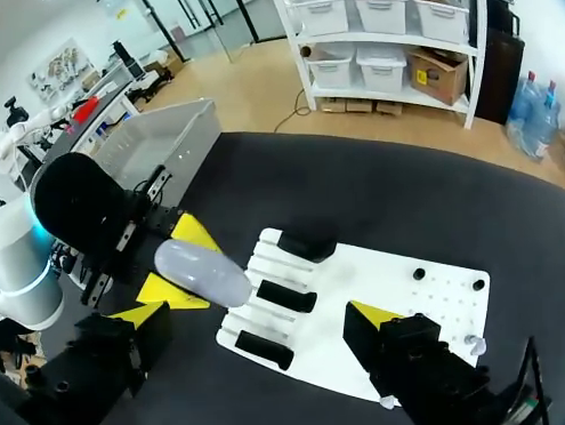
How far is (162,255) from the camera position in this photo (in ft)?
0.37

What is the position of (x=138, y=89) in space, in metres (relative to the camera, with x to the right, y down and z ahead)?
(-2.104, -1.874, 2.802)

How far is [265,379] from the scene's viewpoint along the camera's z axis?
0.21 meters

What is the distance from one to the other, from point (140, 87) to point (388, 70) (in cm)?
328.5

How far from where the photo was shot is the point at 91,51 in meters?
2.44

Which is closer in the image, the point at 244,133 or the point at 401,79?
the point at 244,133

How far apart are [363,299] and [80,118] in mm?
1949

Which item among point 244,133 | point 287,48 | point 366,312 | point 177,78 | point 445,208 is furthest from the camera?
point 177,78

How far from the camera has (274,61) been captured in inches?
91.92

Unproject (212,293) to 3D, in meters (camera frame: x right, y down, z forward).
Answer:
(-0.035, 0.040, 0.113)

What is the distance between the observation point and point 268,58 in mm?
2413

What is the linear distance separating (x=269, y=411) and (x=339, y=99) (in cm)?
176.2

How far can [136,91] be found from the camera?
2865 millimetres

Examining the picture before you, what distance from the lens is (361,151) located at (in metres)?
0.35

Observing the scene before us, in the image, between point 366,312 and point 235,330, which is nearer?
point 366,312

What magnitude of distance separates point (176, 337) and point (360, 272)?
24.3 centimetres

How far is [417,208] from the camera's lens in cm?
27.3

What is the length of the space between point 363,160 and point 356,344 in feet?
0.96

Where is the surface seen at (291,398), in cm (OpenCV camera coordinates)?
(1.3, 19.2, 19.7)

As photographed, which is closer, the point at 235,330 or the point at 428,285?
the point at 428,285

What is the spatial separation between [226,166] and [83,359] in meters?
0.39

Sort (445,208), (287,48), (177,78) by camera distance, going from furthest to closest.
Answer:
(177,78)
(287,48)
(445,208)

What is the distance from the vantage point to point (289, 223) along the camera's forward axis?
315 mm
